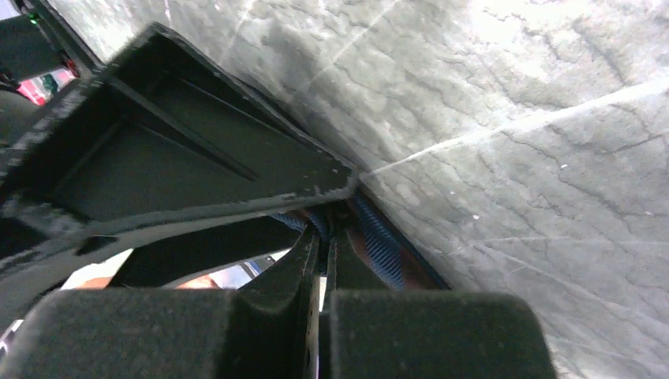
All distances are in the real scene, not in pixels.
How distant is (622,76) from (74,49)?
47.9 centimetres

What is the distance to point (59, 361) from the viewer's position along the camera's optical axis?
0.03 metres

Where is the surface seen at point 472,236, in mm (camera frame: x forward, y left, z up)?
(112, -43, -16)

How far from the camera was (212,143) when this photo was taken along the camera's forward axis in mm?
112

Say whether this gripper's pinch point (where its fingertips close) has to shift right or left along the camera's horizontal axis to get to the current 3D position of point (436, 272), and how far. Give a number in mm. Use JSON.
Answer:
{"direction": "right", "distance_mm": 44}

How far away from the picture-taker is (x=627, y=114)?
0.06 meters

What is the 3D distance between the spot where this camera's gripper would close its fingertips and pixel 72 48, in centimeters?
40.1

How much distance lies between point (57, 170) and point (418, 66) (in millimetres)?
101

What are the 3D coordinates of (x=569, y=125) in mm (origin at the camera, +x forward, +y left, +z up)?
(72, -49, 13)

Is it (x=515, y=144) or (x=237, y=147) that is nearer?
(x=515, y=144)

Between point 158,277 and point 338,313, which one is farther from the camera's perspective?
point 158,277

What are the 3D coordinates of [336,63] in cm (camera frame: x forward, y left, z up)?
(11.1, 0.1, 4.0)

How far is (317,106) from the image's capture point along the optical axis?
13.1cm

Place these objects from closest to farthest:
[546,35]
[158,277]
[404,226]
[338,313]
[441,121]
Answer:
[338,313], [546,35], [441,121], [404,226], [158,277]

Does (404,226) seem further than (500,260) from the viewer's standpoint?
Yes

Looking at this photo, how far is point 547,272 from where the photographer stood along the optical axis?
0.10 meters

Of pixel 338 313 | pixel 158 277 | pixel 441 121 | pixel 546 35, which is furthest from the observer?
pixel 158 277

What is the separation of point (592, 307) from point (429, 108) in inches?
2.81

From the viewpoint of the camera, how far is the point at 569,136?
7.4cm

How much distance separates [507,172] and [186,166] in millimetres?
94

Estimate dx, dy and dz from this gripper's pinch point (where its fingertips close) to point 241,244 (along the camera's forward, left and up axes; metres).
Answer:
(0.024, 0.044, -0.010)

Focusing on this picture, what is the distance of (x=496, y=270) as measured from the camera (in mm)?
113

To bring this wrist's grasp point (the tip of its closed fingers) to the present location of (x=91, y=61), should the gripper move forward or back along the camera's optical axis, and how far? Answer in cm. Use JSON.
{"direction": "forward", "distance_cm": 22.0}

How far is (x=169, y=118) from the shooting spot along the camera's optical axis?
102 mm

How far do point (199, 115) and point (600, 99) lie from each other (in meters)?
0.11

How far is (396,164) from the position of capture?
0.12 meters

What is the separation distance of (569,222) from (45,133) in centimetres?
13.2
